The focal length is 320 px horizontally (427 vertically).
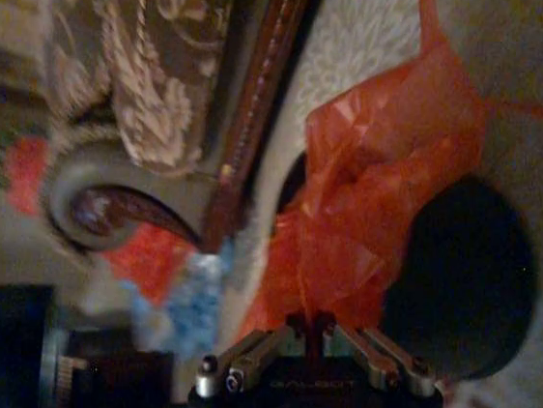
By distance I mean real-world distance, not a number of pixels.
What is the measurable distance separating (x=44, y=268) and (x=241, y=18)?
2063 millimetres

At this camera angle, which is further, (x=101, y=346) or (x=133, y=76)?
(x=101, y=346)

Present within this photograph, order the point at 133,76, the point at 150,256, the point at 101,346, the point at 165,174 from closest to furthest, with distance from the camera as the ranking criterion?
the point at 133,76 → the point at 165,174 → the point at 150,256 → the point at 101,346

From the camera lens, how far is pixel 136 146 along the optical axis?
2.568 feet

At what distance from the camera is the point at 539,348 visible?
1.161ft

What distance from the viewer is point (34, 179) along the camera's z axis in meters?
1.335

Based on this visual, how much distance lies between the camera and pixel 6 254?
2.027 metres

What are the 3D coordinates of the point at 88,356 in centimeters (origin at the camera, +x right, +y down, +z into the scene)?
(-112.4, 70.4, 195.6)

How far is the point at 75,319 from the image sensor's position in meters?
2.156

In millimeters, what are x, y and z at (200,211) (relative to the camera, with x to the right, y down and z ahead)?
(-230, 18, 1041)

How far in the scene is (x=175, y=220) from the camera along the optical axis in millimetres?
1029

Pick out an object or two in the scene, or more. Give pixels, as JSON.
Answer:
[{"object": "bag", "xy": [382, 193]}, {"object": "dark round bin", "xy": [469, 280]}]

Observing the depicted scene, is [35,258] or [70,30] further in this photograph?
[35,258]

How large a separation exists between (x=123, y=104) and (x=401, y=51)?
2.006 feet

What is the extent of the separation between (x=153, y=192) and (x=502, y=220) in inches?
33.77

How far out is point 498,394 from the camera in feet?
1.278

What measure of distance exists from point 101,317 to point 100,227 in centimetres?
153.9

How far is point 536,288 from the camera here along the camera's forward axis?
360 millimetres
